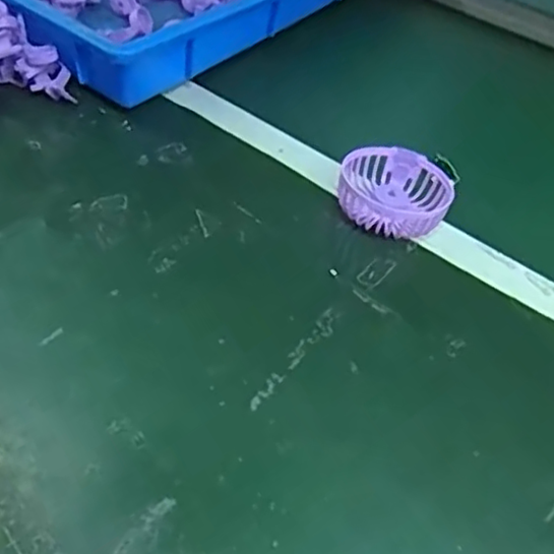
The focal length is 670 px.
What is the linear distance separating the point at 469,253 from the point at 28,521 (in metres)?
0.371

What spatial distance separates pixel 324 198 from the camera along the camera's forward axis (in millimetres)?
555

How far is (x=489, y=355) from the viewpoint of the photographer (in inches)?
18.43

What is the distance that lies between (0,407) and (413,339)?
0.281 metres

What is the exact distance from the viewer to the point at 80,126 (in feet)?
1.986

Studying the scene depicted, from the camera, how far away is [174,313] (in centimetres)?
47.8

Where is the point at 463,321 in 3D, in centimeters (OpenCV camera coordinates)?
(13.0, 3.1, 48.5)

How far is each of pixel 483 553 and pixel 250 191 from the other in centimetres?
31.3

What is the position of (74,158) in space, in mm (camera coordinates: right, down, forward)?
(-179, -106, 574)

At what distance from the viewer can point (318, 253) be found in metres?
0.519

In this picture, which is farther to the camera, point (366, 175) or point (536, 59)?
point (536, 59)

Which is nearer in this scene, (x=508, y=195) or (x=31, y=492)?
(x=31, y=492)

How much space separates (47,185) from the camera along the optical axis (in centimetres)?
54.6

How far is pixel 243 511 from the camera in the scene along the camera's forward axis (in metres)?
0.398

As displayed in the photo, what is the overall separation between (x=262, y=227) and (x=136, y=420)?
7.38 inches

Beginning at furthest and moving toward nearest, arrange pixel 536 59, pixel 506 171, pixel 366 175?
pixel 506 171 > pixel 536 59 > pixel 366 175

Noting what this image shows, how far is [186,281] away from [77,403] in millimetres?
120

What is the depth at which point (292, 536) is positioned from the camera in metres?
0.391

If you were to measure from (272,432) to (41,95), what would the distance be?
1.294ft

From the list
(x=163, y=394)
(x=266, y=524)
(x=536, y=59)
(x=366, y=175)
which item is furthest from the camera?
(x=536, y=59)

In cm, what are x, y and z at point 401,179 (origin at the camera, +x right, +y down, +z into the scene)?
(10.5, -8.4, 57.7)

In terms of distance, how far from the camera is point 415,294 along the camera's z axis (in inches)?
19.76

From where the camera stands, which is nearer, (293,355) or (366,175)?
(293,355)
